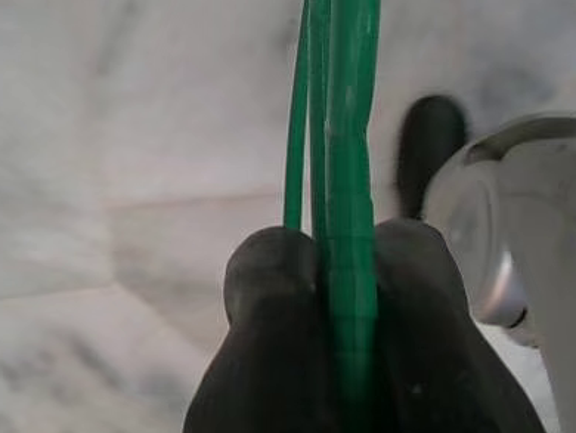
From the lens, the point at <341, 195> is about 0.075m away.
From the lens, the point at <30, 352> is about 0.645m away.
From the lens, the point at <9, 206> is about 0.611m away.
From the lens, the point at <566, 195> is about 0.208m away.
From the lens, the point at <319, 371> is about 0.062m away.
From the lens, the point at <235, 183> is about 0.599m away.
